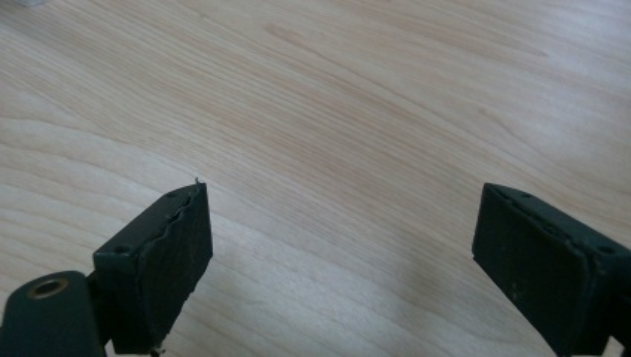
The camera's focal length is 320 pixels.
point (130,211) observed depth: 12.2 cm.
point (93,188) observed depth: 12.5 cm.
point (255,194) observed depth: 12.8 cm.
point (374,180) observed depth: 13.4 cm.
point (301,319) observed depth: 10.9 cm.
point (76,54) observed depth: 15.7 cm.
